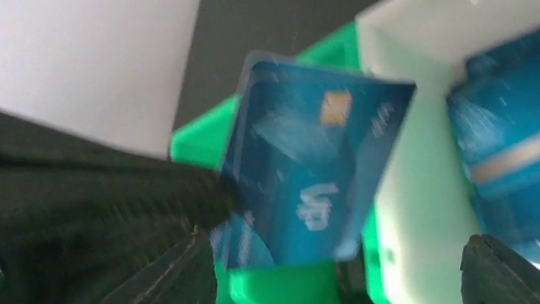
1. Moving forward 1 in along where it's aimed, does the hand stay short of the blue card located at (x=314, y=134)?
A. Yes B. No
A
